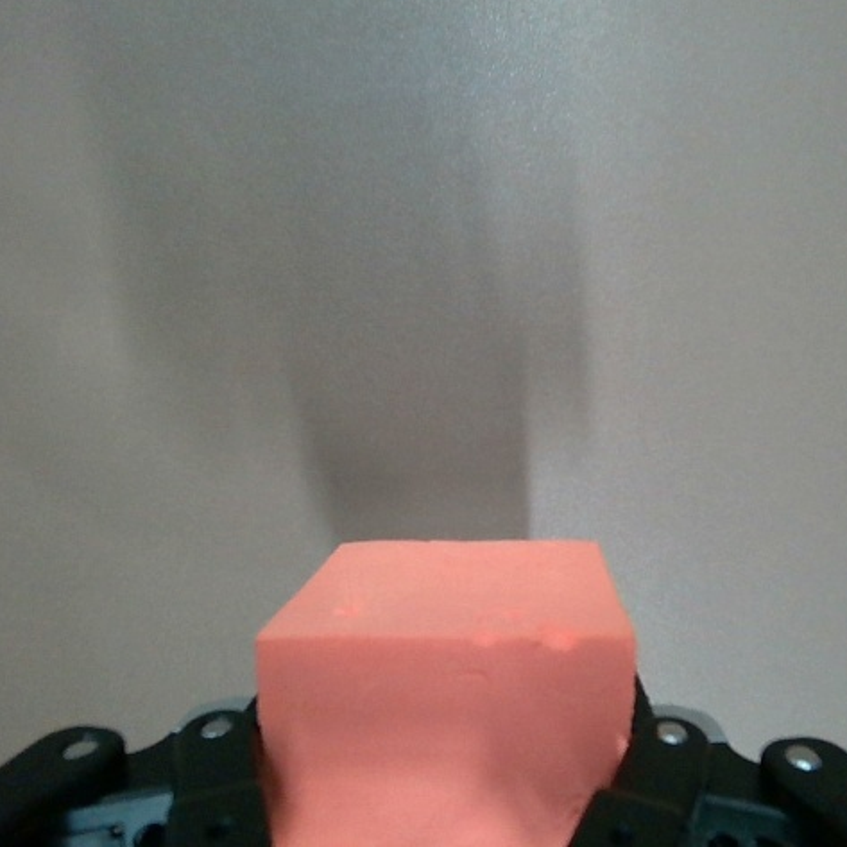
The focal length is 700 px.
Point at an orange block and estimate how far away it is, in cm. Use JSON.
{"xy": [448, 681], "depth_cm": 11.2}
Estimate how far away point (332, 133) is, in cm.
21.8
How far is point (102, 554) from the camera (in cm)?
23.2
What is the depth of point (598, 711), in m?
0.113
